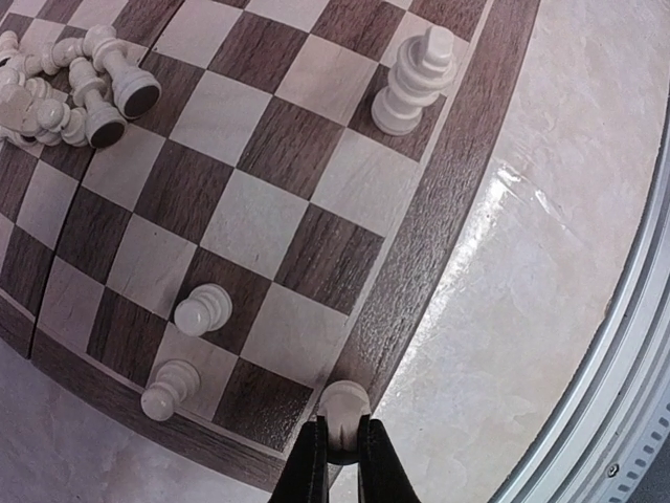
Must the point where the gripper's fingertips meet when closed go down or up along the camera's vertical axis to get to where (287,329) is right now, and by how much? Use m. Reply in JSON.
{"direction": "up", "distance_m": 0.023}

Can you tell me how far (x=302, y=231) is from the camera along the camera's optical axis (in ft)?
0.42

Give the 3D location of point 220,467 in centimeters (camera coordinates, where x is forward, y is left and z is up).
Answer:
(12.8, 4.7, -8.8)

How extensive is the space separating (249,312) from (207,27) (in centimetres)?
11.4

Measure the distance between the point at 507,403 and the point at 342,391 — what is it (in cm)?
10.4

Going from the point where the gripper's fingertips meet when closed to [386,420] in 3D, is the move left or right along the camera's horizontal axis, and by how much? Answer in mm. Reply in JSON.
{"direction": "right", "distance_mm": 22}

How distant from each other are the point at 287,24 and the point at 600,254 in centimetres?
19.0

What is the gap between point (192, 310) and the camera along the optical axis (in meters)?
0.10

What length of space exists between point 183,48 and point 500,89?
13.1 cm

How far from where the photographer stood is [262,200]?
5.04 inches

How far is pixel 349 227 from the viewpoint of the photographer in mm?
131

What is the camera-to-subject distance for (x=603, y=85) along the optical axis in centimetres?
16.5

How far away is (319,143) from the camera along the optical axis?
0.424 feet

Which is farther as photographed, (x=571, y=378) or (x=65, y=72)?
(x=571, y=378)

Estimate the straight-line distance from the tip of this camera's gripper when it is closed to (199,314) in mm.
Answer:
53

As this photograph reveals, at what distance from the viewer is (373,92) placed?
0.13 metres

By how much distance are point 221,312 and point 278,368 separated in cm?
3.0

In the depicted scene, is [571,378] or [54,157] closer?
[54,157]

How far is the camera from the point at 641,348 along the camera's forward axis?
0.551 ft

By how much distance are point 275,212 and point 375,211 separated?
35mm

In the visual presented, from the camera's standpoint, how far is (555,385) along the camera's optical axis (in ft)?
0.54

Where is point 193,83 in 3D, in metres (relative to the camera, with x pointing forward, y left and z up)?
(0.125, 0.055, 0.065)

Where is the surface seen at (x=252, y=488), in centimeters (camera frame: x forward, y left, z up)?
(15.4, 4.1, -11.7)

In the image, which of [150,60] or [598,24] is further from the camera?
[598,24]

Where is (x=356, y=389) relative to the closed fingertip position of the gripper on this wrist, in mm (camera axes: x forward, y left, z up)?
(20, -5, 6)
